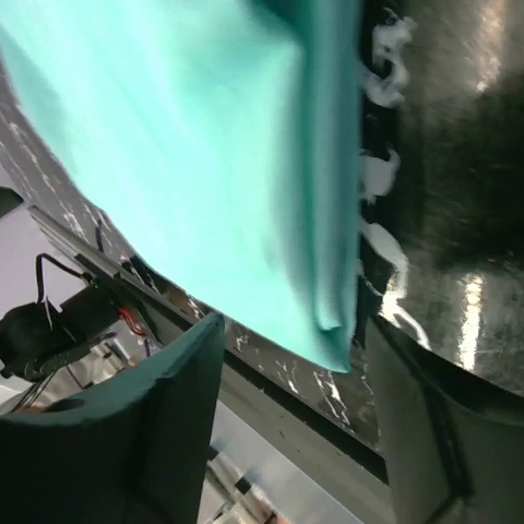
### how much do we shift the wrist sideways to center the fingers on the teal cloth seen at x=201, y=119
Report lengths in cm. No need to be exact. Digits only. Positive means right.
-3

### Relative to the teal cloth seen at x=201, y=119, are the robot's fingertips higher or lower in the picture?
lower

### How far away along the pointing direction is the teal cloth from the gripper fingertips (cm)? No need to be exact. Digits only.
4

